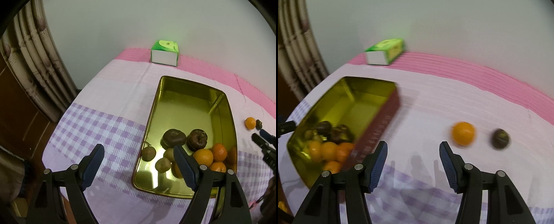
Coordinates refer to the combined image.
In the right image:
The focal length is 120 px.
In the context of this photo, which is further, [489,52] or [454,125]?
[489,52]

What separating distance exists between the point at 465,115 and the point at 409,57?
11.91 inches

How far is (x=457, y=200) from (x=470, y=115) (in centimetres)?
15.2

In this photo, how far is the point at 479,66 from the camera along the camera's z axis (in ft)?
1.083

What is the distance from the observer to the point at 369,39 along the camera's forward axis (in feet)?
1.494

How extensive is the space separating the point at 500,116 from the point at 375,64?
0.407 m

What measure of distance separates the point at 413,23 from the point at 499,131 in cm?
41.5

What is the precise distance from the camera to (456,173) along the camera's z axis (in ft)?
0.231

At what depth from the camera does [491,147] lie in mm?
164

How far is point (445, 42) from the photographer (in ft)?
1.139

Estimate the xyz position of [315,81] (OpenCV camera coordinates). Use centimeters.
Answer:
(-92.3, -28.6, 77.6)

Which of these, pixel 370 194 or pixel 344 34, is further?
pixel 344 34

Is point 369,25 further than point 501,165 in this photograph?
Yes

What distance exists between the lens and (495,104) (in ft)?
0.738

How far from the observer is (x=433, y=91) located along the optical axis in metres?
0.260

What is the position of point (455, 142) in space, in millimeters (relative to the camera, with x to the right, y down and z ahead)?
(60, 46, 169)

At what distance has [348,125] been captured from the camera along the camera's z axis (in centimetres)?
21.1
